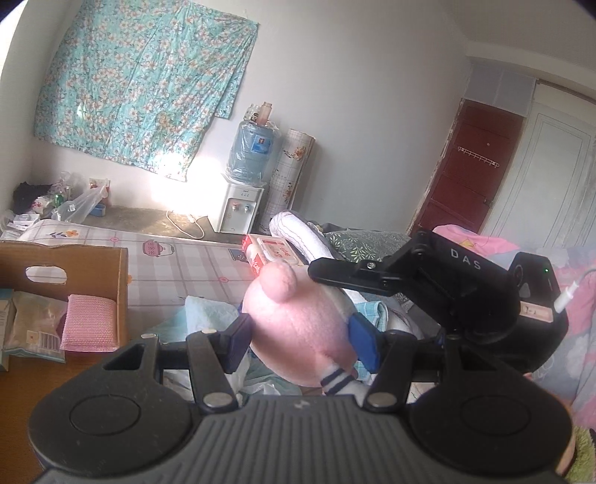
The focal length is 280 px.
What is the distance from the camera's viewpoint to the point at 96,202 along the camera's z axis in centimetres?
131.2

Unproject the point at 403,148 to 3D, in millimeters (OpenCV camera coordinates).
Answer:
(1008, -1048, 2468)

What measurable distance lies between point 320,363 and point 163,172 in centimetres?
191.7

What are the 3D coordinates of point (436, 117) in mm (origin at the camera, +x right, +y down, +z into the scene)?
(1445, -1461, 2454)

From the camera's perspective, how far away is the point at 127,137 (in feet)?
4.725

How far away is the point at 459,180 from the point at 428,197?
43.8 centimetres

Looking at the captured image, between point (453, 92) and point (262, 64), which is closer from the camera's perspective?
point (262, 64)

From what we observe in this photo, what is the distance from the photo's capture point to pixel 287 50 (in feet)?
5.210

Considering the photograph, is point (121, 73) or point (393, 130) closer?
point (121, 73)

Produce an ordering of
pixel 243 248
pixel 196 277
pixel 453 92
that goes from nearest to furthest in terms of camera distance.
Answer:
pixel 196 277 → pixel 243 248 → pixel 453 92

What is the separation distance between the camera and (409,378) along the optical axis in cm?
7.0

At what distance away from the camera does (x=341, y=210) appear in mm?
2513

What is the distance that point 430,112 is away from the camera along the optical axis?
2.389 m

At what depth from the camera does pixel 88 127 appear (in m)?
1.259

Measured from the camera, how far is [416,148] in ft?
8.356

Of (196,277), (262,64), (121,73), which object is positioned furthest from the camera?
(262,64)

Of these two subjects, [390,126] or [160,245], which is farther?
[390,126]

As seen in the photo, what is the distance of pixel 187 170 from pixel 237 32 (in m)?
1.042

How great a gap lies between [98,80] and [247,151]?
115.8 cm

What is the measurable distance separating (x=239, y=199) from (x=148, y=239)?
1.234 m

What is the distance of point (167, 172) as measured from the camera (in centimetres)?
169.1

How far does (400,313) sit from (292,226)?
0.368 meters

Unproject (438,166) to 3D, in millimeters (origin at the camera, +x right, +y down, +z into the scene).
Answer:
(1566, -1003, 2777)
